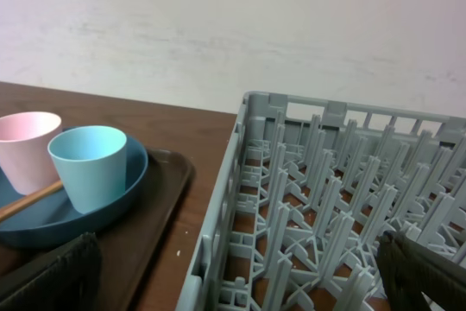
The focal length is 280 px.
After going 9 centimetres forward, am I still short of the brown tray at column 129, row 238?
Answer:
yep
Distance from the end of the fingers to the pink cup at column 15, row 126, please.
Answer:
around 35.8 centimetres
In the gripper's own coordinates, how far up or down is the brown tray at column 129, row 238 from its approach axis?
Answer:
down: 13.8 centimetres
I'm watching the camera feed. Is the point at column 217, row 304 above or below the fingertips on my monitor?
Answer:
below
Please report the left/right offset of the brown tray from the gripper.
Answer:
left: 11.4 centimetres
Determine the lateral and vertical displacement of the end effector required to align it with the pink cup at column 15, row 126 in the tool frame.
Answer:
left: 26.1 centimetres, down: 3.7 centimetres
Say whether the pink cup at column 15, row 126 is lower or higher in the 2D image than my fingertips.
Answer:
higher
